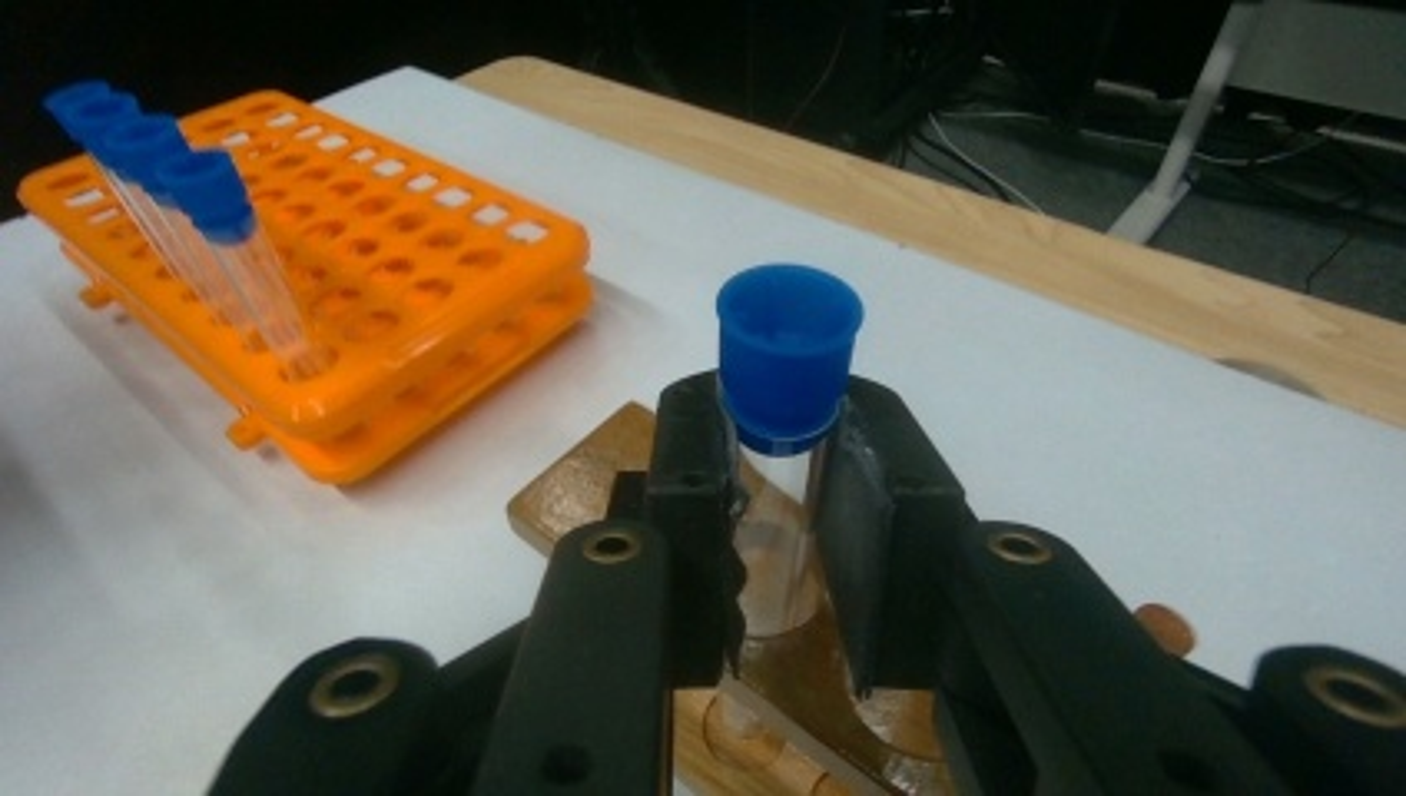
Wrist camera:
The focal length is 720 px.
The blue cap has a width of 0.5 in.
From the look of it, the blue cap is 2.7 in from the camera.
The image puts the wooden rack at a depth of 5.3 in.
